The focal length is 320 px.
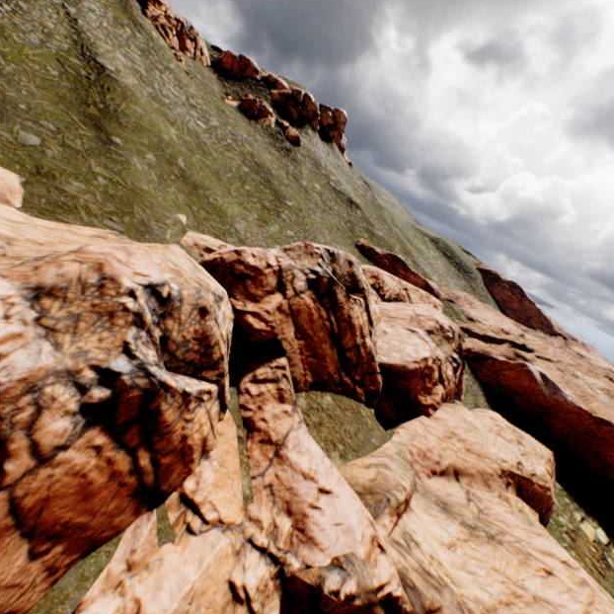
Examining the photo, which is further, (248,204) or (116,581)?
(248,204)

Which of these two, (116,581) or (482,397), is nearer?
(116,581)

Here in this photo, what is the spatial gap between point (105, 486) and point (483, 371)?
148 ft

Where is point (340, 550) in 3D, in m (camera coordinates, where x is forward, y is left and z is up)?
(14.23, -1.49, -11.00)

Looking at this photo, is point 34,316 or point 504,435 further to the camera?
point 504,435

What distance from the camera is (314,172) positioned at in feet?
188

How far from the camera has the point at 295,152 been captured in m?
56.3

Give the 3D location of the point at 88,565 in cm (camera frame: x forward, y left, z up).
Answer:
(1070, 746, -880)

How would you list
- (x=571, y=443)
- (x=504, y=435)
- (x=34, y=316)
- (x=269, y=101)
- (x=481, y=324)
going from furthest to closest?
1. (x=269, y=101)
2. (x=481, y=324)
3. (x=571, y=443)
4. (x=504, y=435)
5. (x=34, y=316)

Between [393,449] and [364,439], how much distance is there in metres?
2.12

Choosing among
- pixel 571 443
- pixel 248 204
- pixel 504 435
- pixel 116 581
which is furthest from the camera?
pixel 571 443

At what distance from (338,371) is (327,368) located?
1074 mm

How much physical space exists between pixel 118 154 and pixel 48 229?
12872mm

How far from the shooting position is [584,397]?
1752 inches

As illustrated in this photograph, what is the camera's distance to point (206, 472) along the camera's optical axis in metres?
14.6

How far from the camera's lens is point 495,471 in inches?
1020

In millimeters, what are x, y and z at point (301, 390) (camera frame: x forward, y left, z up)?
(22122, 384, -5838)

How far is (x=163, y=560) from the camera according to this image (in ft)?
38.6

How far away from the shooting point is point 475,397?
38.9 metres

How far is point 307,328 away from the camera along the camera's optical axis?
73.9 ft

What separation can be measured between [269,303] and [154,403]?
435 inches

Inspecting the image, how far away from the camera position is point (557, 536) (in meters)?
28.2

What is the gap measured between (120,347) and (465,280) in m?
76.7
